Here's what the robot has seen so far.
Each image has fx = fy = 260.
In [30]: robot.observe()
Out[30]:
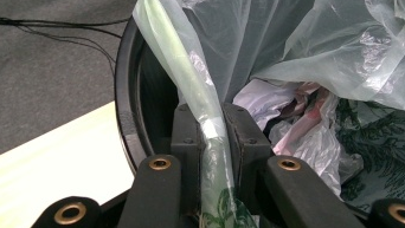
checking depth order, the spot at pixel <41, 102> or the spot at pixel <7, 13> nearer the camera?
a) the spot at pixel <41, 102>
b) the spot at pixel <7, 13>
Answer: a) the spot at pixel <41, 102>
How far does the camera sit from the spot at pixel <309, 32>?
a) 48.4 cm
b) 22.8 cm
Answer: b) 22.8 cm
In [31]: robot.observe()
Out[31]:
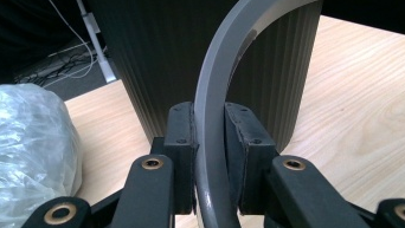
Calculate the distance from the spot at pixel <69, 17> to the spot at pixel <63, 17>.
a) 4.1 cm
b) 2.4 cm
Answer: a) 4.1 cm
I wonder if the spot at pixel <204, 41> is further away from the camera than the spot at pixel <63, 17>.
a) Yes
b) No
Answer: b) No
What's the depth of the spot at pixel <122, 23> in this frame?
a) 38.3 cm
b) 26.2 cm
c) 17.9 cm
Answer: c) 17.9 cm
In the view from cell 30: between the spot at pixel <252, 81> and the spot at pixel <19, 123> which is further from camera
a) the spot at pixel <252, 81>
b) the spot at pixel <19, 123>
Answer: b) the spot at pixel <19, 123>
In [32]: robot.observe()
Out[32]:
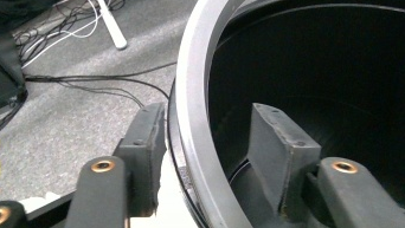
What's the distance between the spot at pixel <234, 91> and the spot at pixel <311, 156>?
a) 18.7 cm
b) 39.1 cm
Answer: a) 18.7 cm
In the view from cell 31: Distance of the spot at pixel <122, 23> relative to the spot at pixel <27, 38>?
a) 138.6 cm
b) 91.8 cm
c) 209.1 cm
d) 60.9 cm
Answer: c) 209.1 cm
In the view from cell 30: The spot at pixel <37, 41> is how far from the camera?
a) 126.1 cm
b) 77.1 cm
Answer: a) 126.1 cm
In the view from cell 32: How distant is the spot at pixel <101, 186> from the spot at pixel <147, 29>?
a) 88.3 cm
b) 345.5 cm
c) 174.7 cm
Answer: c) 174.7 cm
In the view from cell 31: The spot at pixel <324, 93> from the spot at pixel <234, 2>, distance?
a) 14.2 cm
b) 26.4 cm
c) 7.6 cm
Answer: b) 26.4 cm
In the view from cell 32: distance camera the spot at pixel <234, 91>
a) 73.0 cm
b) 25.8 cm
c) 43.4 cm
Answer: b) 25.8 cm
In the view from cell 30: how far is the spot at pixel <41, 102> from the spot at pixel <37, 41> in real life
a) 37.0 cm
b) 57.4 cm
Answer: a) 37.0 cm
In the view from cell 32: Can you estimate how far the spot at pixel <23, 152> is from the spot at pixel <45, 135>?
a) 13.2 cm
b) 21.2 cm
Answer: a) 13.2 cm
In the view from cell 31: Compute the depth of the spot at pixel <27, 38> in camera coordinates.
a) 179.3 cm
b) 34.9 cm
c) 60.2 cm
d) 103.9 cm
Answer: a) 179.3 cm
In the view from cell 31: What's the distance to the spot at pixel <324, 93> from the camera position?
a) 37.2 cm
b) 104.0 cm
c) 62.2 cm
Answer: a) 37.2 cm
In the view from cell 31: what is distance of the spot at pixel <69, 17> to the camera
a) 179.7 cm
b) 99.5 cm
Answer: a) 179.7 cm
